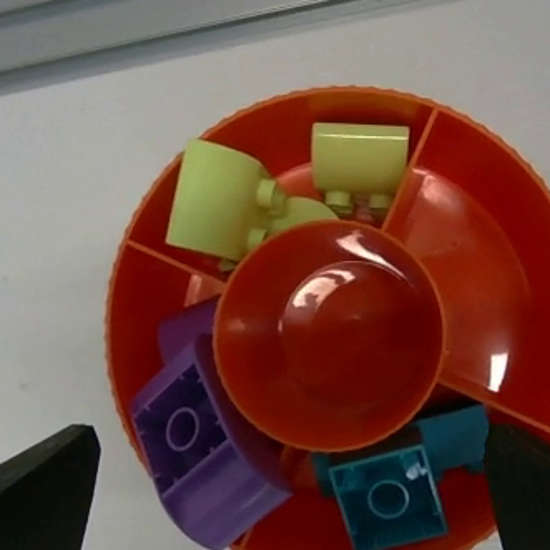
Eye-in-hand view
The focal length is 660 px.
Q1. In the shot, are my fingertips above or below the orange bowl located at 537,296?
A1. Below.

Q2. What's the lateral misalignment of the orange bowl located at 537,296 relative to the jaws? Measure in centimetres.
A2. Right: 8.3 centimeters.

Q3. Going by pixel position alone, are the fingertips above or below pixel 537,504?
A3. Above.

